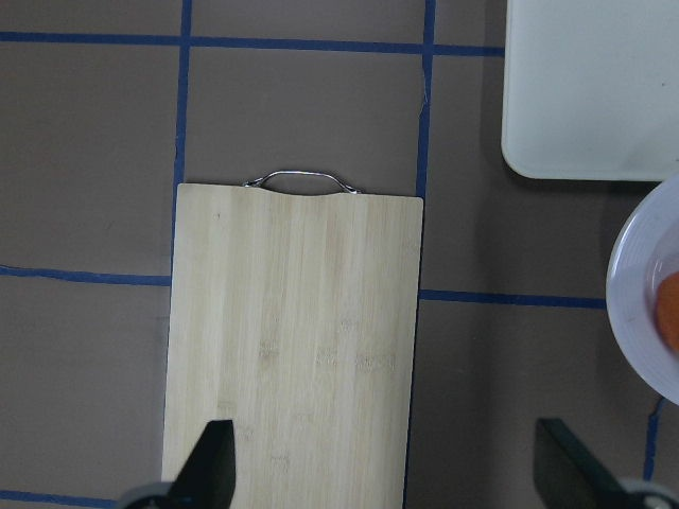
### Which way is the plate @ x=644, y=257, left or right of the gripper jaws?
Right.

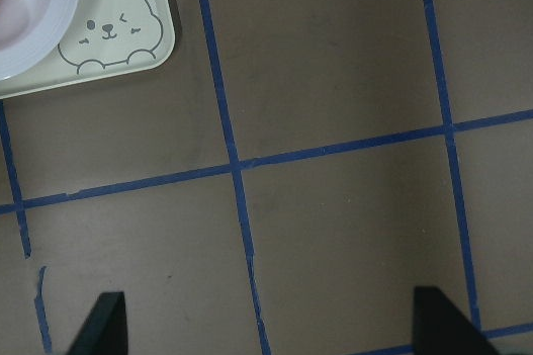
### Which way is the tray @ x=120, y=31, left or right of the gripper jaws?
Left.

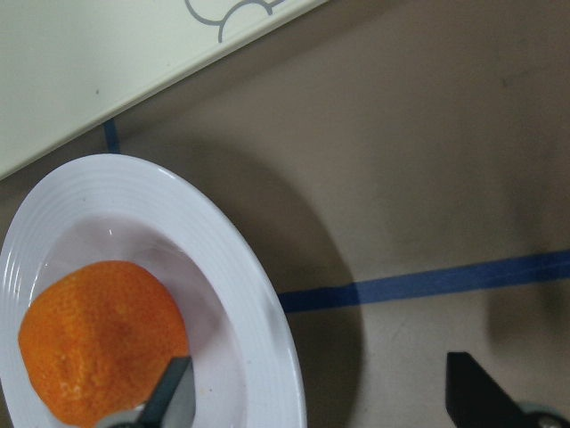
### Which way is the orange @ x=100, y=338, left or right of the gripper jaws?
Left.

